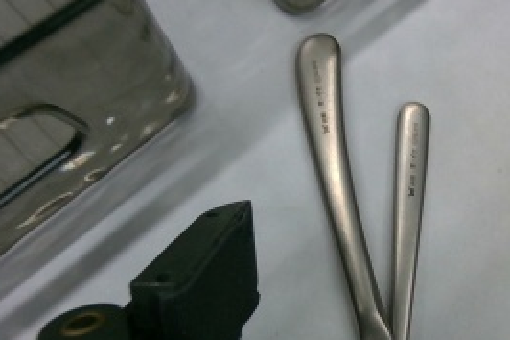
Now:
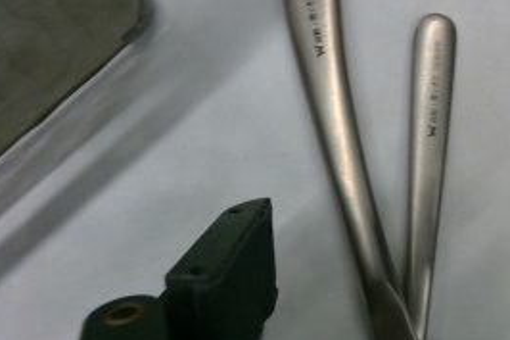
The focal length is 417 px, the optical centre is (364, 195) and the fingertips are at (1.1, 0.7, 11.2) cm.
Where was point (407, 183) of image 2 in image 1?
[392, 233]
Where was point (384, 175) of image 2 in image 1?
[374, 227]
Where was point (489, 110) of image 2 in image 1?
[455, 176]
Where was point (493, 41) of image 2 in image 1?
[458, 123]
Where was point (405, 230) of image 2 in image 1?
[390, 271]
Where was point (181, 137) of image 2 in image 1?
[211, 192]
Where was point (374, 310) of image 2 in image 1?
[365, 335]
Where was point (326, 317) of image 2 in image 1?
[319, 337]
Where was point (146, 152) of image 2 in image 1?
[183, 204]
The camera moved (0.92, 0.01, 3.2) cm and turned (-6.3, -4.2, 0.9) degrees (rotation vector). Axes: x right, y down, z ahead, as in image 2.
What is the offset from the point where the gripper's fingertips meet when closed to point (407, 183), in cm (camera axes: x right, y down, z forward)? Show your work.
In image 1: (392, 233)
Lens distortion: small
Without the rotation = (392, 233) rotated by (6.3, 4.2, -0.9) degrees = (423, 186)
Shift in x = 423 - 407 = 16 px
Pixels from centre = 423 - 364 = 59 px
Depth = (focal length × move right - pixels from centre × move ahead) / shift = (417 × 0.92 - 59 × 3.2) / 16 = (383.64 - 188.8) / 16 = 194.84 / 16 = 12.2 cm
Right of the camera = (x - centre x) × depth / focal length = (407 - 364) × 12.2 / 417 = 1.3 cm
Down from the camera = (y - centre y) × depth / focal length = (183 - 195) × 12.2 / 417 = -0.4 cm
Offset = (right, down, depth) - fingertips = (1.3, -0.4, 12.2) - (1.1, 0.7, 11.2) = (0.2, -1.1, 1.0) cm
Would closing now pinch that exact spot? maybe
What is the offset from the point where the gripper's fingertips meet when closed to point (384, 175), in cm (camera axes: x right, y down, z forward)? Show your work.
In image 1: (374, 227)
Lens distortion: small
Without the rotation = (374, 227) rotated by (6.3, 4.2, -0.9) degrees = (405, 181)
Shift in x = 405 - 384 = 21 px
Pixels from centre = 405 - 364 = 41 px
Depth = (focal length × move right - pixels from centre × move ahead) / shift = (417 × 0.92 - 41 × 3.2) / 21 = (383.64 - 131.2) / 21 = 252.44 / 21 = 12.0 cm
Right of the camera = (x - centre x) × depth / focal length = (384 - 364) × 12.0 / 417 = 0.6 cm
Down from the camera = (y - centre y) × depth / focal length = (175 - 195) × 12.0 / 417 = -0.6 cm
Offset = (right, down, depth) - fingertips = (0.6, -0.6, 12.0) - (1.1, 0.7, 11.2) = (-0.5, -1.3, 0.8) cm
Would closing now pinch that exact spot? maybe
